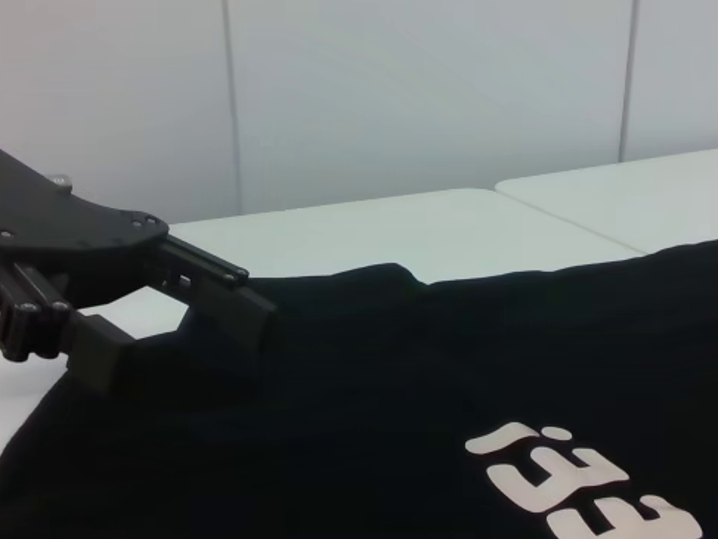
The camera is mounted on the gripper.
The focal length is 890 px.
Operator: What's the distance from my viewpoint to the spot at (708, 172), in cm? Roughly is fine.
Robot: 87 cm
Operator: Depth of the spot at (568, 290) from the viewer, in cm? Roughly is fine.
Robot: 57 cm
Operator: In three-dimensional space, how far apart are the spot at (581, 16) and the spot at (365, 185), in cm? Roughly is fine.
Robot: 27 cm
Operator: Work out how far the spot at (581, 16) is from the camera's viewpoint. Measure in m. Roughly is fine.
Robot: 0.88 m
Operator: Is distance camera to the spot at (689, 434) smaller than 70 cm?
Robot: Yes
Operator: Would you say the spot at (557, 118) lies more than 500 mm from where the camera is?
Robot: Yes
